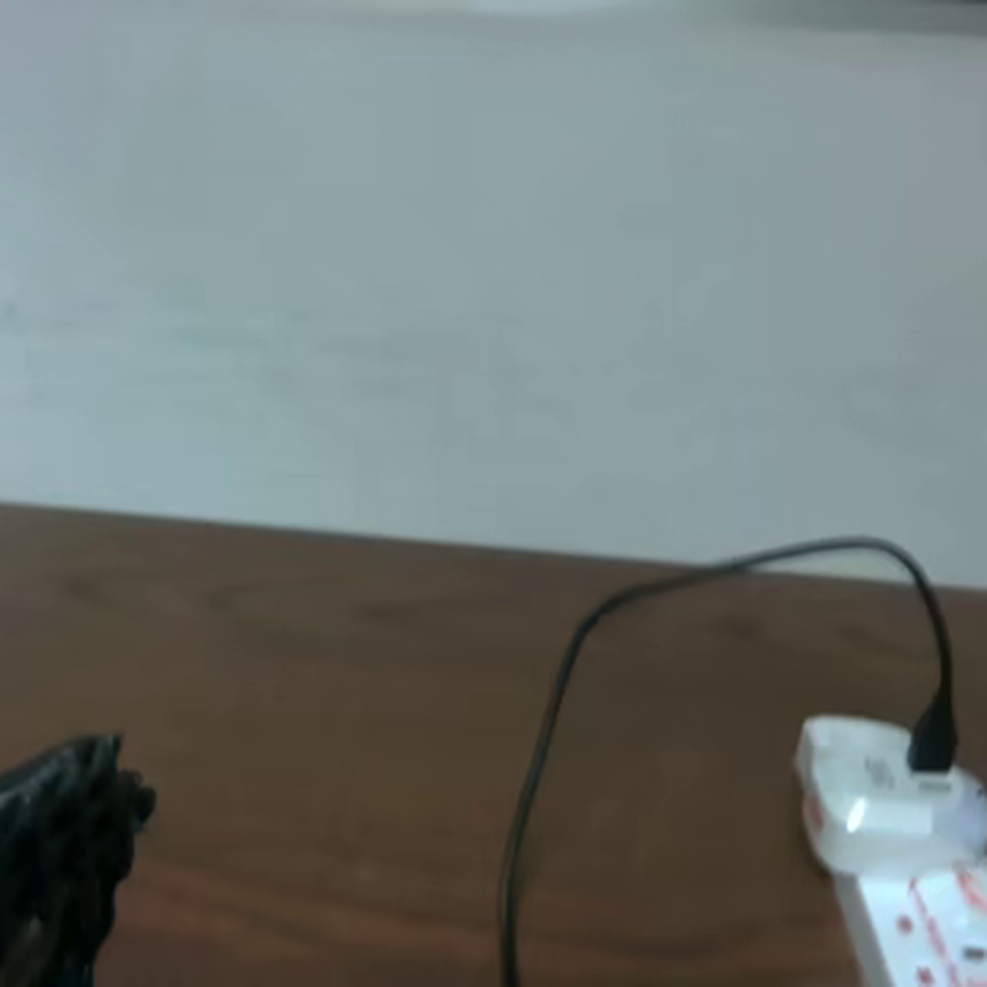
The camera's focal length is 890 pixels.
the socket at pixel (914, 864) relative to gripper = right by 0.14 m; down by 0.21 m; forward by 0.19 m
